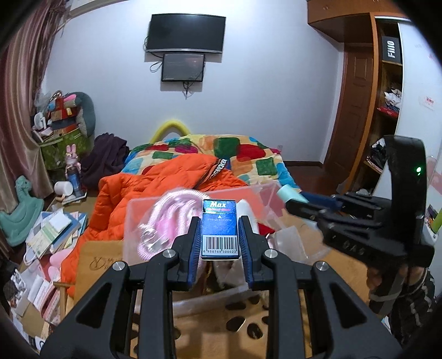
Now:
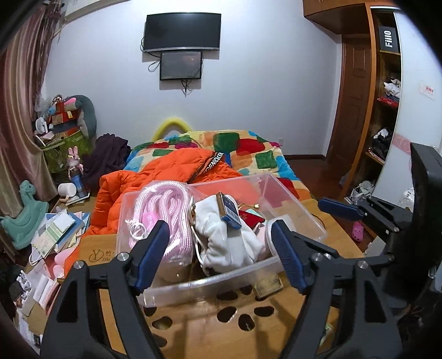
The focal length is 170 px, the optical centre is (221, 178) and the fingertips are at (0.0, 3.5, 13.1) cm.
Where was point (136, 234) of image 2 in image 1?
[148, 241]
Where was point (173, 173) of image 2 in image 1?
[179, 179]
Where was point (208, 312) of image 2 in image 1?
[217, 322]
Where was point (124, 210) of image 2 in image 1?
[131, 216]
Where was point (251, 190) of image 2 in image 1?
[256, 199]
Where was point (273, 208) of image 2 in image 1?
[278, 217]
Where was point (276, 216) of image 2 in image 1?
[283, 227]
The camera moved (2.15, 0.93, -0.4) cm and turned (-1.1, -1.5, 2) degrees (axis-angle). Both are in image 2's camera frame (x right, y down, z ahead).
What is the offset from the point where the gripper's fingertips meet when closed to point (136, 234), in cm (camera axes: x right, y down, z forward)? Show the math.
Match in image 1: (148, 241)
Lens distortion: too large to triangulate
Depth ≈ 14.9 cm
Right of the camera ≈ -8.5 cm
Down from the camera ≈ 5.7 cm
Offset = (right, down, depth) - fingertips = (-8.5, 5.7, 14.9) - (0.0, 3.5, 13.1) = (-8.5, 2.2, 1.8) cm
Between the fingers? no
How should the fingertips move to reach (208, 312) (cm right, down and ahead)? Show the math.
Match in image 1: (217, 322)
Lens distortion: too large to triangulate
Depth ≈ 16.4 cm
Right of the camera ≈ -1.6 cm
Down from the camera ≈ 16.9 cm
Offset = (right, down, depth) - fingertips = (-1.6, 16.9, 16.4) - (0.0, 3.5, 13.1) = (-1.6, 13.4, 3.3) cm
Between the fingers? no
